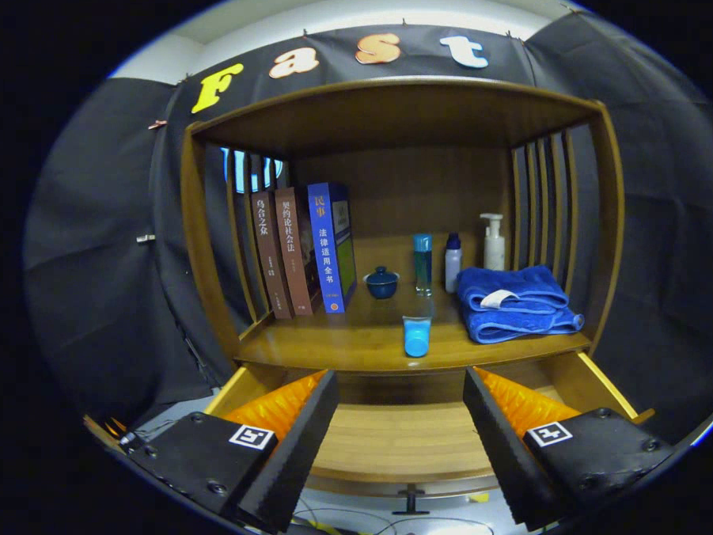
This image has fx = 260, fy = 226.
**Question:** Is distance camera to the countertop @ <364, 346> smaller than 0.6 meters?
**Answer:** yep

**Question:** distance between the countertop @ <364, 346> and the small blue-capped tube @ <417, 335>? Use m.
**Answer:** roughly 0.077 meters

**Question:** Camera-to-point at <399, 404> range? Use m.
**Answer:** roughly 0.337 meters

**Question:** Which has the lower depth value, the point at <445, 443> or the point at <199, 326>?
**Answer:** the point at <445, 443>

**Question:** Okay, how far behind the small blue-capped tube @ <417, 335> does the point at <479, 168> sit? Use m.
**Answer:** roughly 0.176 meters

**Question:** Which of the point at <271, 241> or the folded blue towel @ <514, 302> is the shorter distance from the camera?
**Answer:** the folded blue towel @ <514, 302>

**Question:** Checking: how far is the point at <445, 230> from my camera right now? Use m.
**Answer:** roughly 0.567 meters

